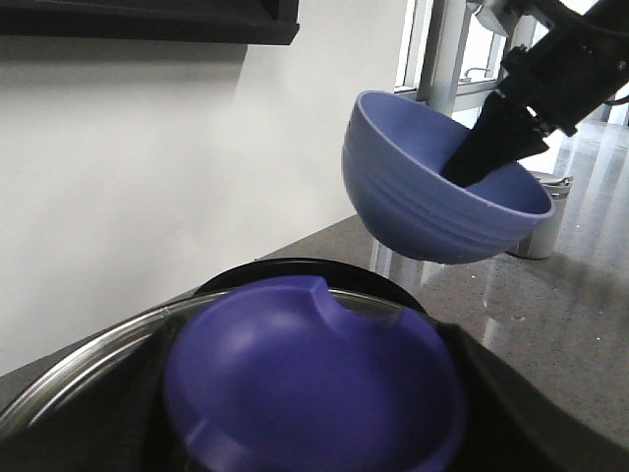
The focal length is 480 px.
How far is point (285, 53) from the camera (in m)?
0.612
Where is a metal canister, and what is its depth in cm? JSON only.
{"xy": [538, 245], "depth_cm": 76.3}
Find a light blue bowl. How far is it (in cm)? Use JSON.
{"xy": [389, 145], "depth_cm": 26.7}
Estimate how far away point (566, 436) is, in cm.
6.7
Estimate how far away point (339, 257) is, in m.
0.716
